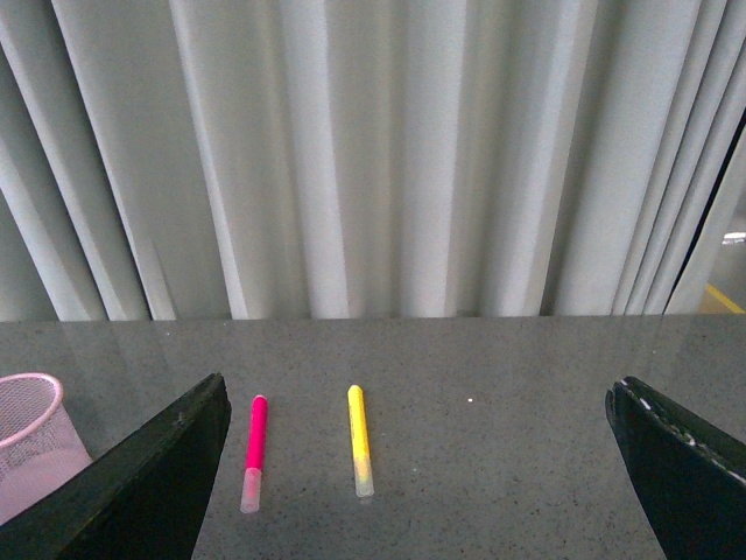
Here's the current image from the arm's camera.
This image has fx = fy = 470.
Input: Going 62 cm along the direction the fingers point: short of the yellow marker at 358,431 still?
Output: No
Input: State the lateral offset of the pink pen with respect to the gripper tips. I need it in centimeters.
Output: Left by 12.1 cm
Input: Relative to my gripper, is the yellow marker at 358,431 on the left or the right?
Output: Left
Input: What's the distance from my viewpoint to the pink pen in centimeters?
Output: Approx. 43.6 cm
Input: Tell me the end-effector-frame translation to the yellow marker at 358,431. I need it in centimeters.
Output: Left by 2.4 cm; down by 28.5 cm; forward by 25.0 cm
